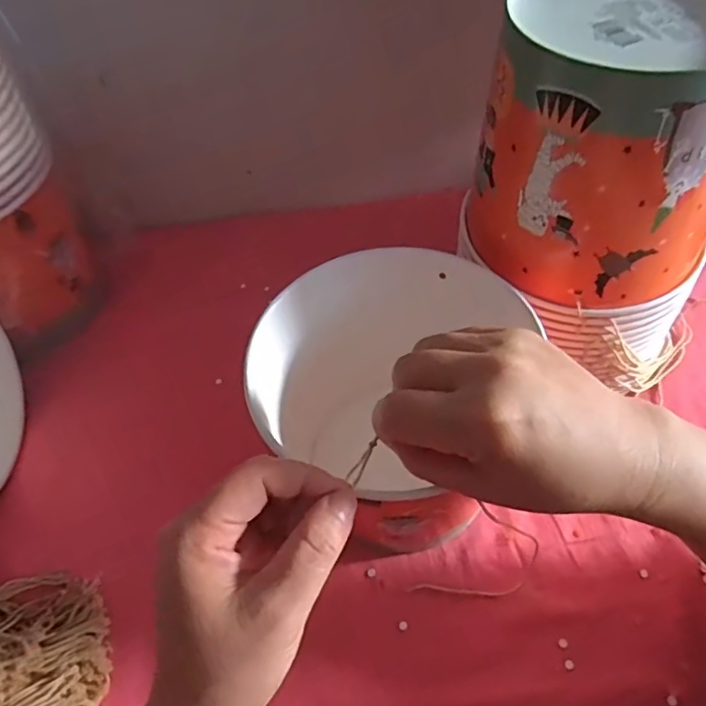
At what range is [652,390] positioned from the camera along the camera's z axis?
424mm

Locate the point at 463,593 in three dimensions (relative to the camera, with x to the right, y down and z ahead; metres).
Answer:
(0.071, 0.155, 0.350)

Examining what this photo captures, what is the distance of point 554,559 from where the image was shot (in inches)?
14.00

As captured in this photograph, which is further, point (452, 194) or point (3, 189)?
point (452, 194)

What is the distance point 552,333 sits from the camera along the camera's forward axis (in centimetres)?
35.8

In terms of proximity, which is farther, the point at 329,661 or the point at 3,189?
the point at 3,189

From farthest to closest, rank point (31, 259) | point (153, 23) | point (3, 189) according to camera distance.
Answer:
point (153, 23), point (31, 259), point (3, 189)

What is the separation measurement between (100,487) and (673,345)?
1.561 feet

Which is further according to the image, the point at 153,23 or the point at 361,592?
the point at 153,23

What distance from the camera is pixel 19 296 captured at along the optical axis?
0.454 metres

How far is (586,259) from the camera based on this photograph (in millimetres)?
311

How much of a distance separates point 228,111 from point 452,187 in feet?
0.690

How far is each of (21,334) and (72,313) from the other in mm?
43

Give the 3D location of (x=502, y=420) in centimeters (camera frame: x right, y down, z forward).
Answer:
(5.5, 2.5, 20.3)

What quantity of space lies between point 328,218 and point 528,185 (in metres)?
0.257

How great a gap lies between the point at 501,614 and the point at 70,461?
346 millimetres

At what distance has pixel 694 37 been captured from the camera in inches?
10.75

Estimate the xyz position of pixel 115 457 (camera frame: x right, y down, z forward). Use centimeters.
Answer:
(-19.5, 8.7, 47.4)

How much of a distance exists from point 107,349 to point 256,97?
0.837 ft

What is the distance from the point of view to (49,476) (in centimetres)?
44.5

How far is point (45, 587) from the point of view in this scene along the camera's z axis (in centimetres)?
37.4

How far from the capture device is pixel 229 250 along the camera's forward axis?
21.31 inches

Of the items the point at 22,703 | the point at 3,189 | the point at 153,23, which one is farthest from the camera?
the point at 153,23
